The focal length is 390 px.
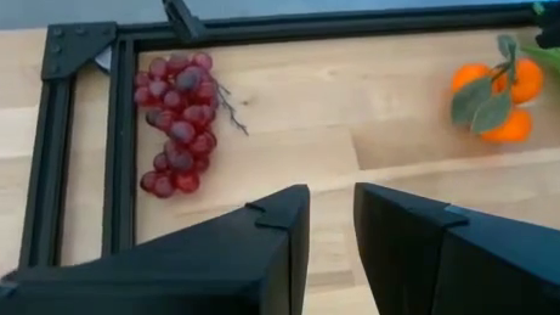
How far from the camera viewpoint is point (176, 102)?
0.31 meters

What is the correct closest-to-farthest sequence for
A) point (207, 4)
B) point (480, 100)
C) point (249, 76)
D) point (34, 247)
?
point (34, 247)
point (480, 100)
point (249, 76)
point (207, 4)

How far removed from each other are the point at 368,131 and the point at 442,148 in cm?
7.0

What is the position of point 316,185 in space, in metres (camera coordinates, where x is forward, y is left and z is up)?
(0.336, -0.031, -0.023)

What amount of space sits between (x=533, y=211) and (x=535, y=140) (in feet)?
0.24

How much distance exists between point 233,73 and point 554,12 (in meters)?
0.27

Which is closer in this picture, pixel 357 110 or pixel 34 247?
pixel 34 247

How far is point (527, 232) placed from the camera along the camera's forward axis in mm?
61

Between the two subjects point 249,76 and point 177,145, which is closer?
point 177,145

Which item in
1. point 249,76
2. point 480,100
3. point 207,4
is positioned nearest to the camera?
point 480,100

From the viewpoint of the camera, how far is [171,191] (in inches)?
11.98

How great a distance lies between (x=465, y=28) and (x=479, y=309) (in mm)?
439

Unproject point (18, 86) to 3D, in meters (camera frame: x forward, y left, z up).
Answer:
(0.344, 0.227, 0.062)

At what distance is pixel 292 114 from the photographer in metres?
0.36

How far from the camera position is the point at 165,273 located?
1.89 inches

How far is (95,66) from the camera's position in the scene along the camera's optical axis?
0.36 meters

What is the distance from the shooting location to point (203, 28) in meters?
0.36

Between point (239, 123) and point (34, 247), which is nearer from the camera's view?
point (34, 247)

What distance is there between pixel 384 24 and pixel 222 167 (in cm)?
22.0

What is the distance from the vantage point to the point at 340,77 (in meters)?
0.38

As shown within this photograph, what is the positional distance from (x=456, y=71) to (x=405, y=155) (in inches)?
4.56

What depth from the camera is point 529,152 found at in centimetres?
36.3

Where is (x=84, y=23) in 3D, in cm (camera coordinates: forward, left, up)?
(35.3, 17.7, 12.1)
